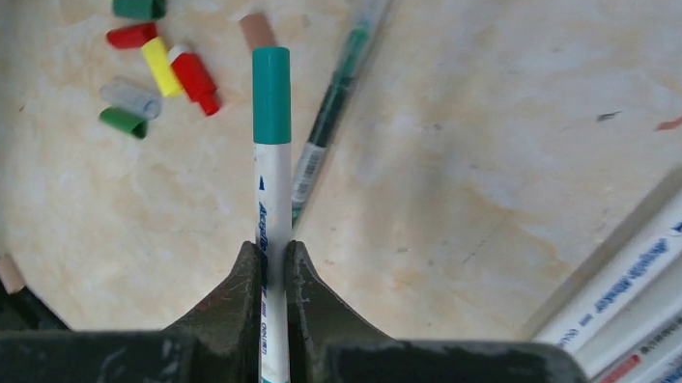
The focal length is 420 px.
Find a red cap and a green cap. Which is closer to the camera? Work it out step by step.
Red cap: at (131, 36), depth ≈ 23.2 cm
Green cap: at (270, 57), depth ≈ 12.8 cm
Depths: 12.8 < 23.2
Closer to the camera: green cap
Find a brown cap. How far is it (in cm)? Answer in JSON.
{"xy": [257, 30], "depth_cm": 19.6}
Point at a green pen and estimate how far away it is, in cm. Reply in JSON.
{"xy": [342, 81], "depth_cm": 18.4}
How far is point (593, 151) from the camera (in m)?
0.151
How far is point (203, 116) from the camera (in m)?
0.232
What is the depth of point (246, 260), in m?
0.125
